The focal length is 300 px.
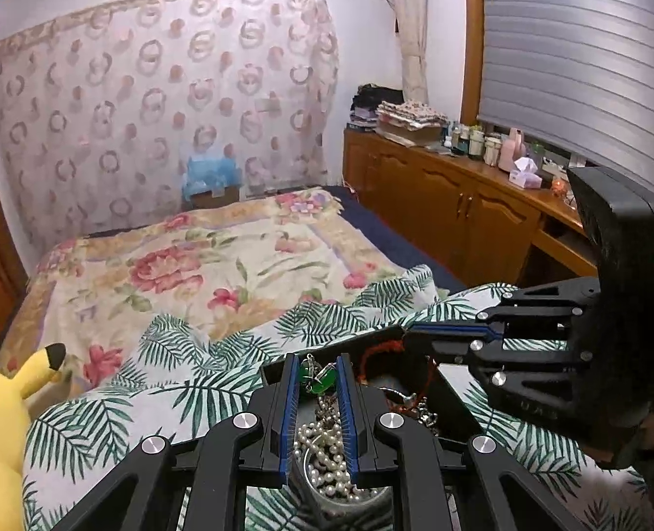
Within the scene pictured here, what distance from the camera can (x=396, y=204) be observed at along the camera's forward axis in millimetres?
1833

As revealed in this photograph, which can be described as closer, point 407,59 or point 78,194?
point 78,194

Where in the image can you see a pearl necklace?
(326,453)

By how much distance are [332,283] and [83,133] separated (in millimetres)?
1739

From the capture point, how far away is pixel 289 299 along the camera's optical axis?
0.798 m

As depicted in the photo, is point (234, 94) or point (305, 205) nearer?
point (305, 205)

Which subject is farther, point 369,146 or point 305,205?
point 369,146

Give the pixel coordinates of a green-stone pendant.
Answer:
(315, 380)

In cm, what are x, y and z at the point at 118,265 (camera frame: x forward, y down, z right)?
(92.4, -1.4, -77.2)

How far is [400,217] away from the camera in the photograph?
5.994 feet

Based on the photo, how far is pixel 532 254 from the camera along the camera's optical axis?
3.607ft

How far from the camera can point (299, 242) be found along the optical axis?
1.074 meters

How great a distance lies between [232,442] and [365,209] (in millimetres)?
1334

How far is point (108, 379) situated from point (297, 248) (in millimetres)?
723

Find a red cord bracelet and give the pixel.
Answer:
(379, 349)

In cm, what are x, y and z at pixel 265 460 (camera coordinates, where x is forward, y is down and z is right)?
(6.5, 5.0, -1.6)

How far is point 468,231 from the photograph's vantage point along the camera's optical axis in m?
1.373

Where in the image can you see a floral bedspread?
[201,268]

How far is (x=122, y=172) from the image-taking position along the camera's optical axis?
1.492 meters

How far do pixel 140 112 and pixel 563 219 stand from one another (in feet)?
7.262

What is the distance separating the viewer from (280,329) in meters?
0.672
